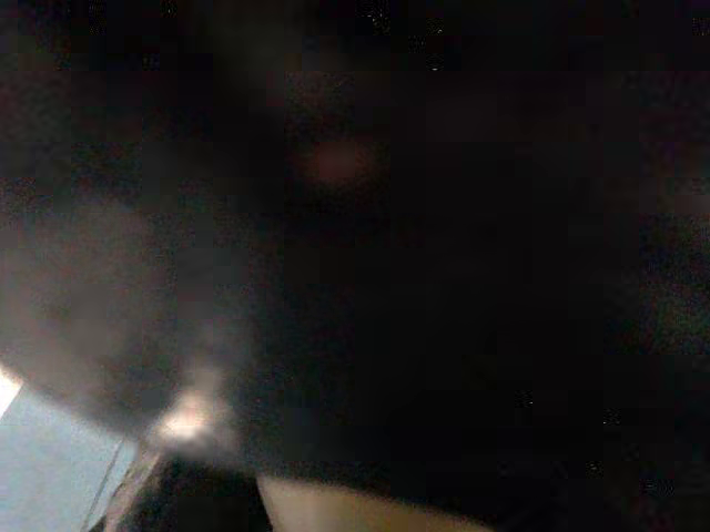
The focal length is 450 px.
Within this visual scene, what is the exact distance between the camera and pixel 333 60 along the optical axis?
63mm

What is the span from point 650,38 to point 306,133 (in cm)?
4.7

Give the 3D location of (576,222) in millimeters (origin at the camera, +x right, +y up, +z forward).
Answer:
(30, 5, 61)

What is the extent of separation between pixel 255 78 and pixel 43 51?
31 millimetres

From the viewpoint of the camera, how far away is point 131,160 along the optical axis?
0.224ft

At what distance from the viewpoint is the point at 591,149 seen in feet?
0.20

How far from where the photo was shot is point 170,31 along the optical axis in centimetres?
6.3

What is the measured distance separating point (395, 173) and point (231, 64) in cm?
2.8

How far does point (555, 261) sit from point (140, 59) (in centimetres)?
6.7

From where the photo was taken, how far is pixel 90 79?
0.214ft

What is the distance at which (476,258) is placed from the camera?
0.223 ft

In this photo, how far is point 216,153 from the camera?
0.07 metres

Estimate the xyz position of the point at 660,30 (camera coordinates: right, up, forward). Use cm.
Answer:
(3.9, 3.0, 5.7)

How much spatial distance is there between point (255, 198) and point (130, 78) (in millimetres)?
25

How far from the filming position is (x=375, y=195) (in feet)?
0.22

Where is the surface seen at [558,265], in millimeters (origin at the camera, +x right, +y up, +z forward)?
(30, 0, 67)

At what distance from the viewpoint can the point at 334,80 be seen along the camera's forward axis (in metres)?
0.06
